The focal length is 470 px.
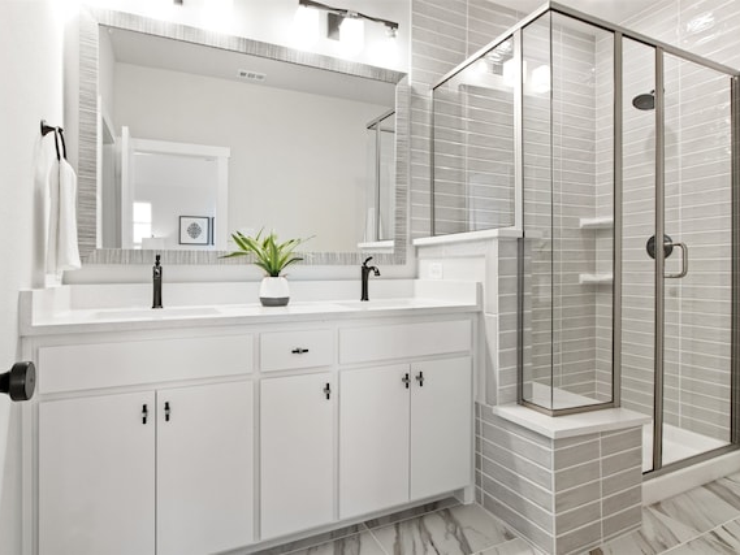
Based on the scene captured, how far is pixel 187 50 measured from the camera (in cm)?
214

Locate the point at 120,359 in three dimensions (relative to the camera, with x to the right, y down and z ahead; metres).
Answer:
(-0.81, 0.27, 1.52)

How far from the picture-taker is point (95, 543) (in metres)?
1.49

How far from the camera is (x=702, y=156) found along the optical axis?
2423 mm

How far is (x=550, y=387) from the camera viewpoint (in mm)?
1964

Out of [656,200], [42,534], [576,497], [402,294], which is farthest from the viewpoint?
[402,294]

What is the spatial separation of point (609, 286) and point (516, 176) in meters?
0.63

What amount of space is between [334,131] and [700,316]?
7.04 ft

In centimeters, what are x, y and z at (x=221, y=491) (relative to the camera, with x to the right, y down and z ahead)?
(-53, 76, 166)

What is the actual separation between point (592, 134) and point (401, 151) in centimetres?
99

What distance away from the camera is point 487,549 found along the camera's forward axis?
1.82m

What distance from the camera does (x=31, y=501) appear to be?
1427mm

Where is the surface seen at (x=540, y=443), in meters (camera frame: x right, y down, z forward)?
(0.66, 0.65, 1.82)

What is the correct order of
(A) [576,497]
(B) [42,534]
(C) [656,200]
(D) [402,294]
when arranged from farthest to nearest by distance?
(D) [402,294] → (C) [656,200] → (A) [576,497] → (B) [42,534]

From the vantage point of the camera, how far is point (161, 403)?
5.19 feet

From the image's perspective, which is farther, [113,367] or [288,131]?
[288,131]

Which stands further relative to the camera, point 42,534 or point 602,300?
point 602,300

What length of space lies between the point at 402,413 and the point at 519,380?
56 centimetres

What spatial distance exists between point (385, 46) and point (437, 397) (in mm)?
1912

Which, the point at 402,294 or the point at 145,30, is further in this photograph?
the point at 402,294

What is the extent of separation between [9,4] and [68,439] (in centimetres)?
124

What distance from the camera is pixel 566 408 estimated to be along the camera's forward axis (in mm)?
1932

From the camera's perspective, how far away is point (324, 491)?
184cm
